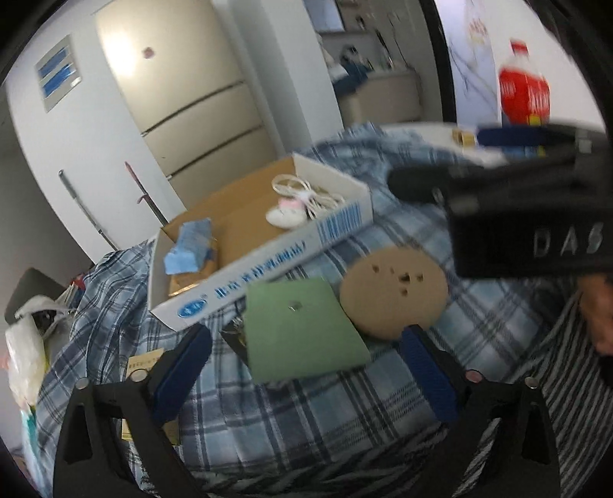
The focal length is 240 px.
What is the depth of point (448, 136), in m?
0.368
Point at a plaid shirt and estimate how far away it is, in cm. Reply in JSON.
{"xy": [313, 426], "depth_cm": 12.1}
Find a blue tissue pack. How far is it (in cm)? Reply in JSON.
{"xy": [188, 254], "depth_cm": 21.7}
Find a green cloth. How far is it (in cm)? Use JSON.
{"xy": [309, 341], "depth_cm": 13.4}
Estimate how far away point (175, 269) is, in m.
0.220
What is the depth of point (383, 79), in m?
1.136
